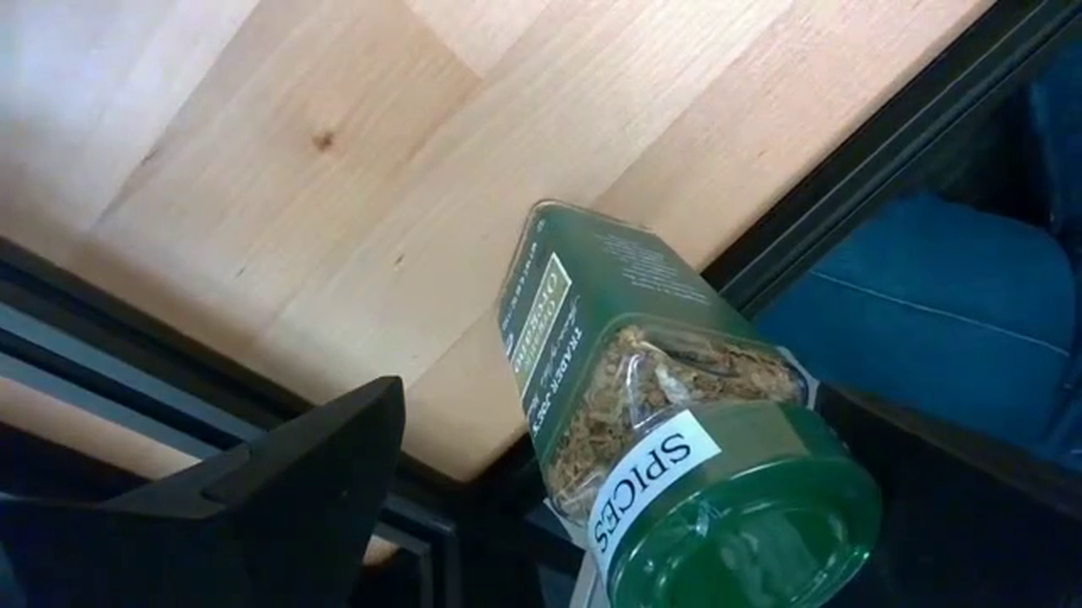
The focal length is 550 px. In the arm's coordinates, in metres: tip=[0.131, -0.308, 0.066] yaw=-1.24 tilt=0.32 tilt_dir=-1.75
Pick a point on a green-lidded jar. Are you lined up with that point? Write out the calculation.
Green-lidded jar: at (678, 406)
Spot straight below the gripper: (596, 405)
Gap right in the image ~ 0.004 m
Gap up in the image ~ 0.015 m
Image right, in the arm's axes = (cos(yaw), sin(yaw)) = (cos(-1.24), sin(-1.24)) = (0.325, -0.946)
Image up, in the arm's axes = (-sin(yaw), cos(yaw)) = (0.946, 0.325)
Move = gap right * image right + gap up * image up = 0.004 * (0.325, -0.946) + 0.015 * (0.946, 0.325) = (0.015, 0.001) m
Goal = tip + move = (0.131, -0.308) + (0.015, 0.001) = (0.146, -0.307) m
Length of the move = sqrt(0.015**2 + 0.001**2) = 0.015 m
Lined up (within 0.02 m)? 0.015 < 0.02, so yes
